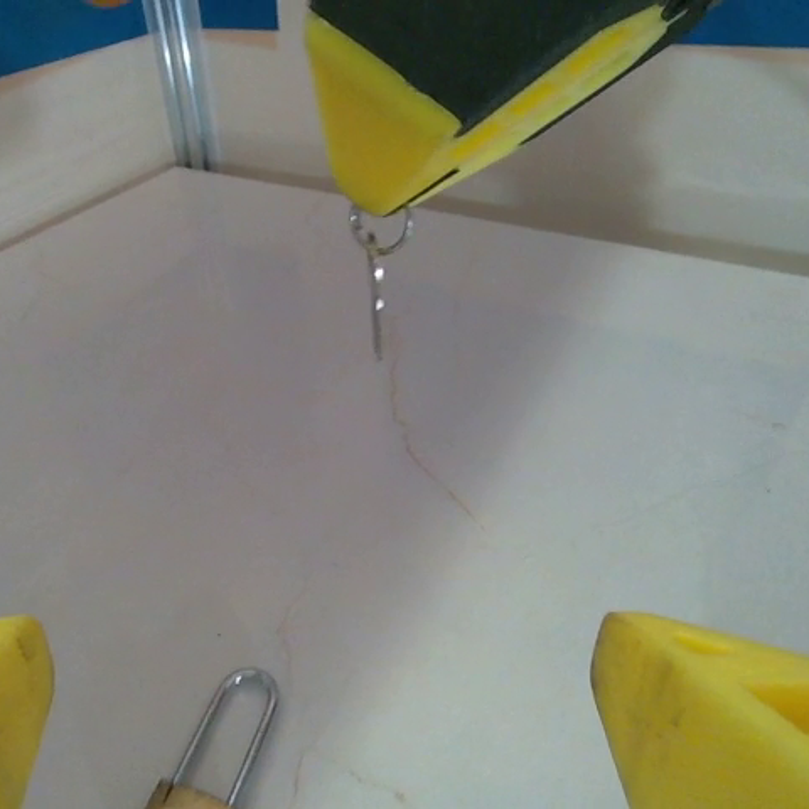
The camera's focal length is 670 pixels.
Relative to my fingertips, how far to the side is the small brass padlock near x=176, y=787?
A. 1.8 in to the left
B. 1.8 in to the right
A
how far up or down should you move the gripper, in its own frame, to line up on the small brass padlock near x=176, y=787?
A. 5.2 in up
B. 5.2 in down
B
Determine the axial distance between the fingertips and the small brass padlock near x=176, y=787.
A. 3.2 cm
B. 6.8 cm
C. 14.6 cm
B
